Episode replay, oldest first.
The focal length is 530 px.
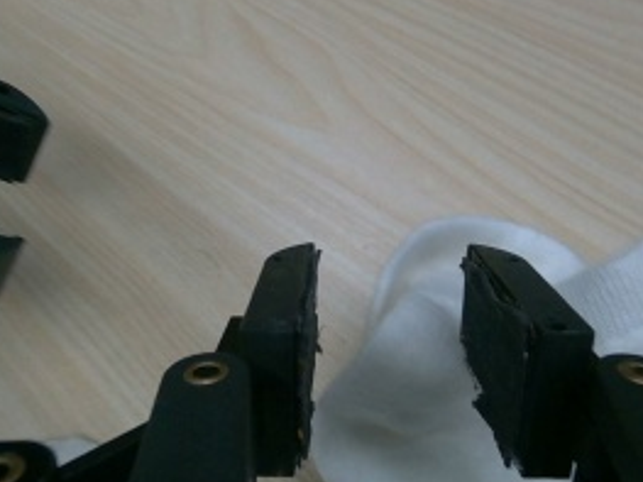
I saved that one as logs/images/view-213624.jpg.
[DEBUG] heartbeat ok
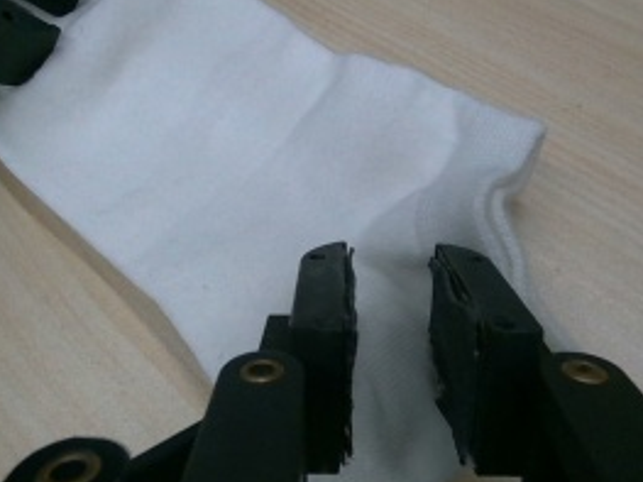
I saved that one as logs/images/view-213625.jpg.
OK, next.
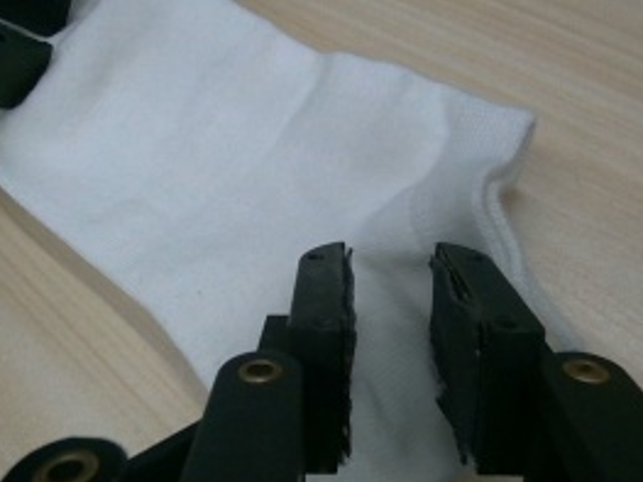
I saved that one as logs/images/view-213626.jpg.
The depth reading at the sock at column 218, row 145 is 133 mm.
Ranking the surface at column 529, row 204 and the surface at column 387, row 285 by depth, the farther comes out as the surface at column 529, row 204.
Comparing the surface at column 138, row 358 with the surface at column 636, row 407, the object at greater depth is the surface at column 138, row 358.
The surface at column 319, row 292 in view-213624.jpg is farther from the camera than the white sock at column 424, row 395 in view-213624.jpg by 37 mm.
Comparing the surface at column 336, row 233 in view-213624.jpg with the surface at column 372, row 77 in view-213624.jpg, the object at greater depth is the surface at column 372, row 77 in view-213624.jpg.
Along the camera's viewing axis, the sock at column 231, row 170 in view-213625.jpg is 128 mm out.
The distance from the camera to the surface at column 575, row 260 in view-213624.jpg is 145 mm.
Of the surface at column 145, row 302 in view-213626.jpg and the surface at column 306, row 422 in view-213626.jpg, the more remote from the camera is the surface at column 145, row 302 in view-213626.jpg.
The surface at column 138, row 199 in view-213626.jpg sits 131 mm from the camera.
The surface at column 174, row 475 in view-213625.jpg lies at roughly 63 mm from the camera.
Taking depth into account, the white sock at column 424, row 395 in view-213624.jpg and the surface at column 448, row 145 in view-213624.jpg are 91 mm apart.
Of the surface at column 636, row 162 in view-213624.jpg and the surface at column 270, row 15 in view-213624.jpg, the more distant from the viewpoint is the surface at column 270, row 15 in view-213624.jpg.
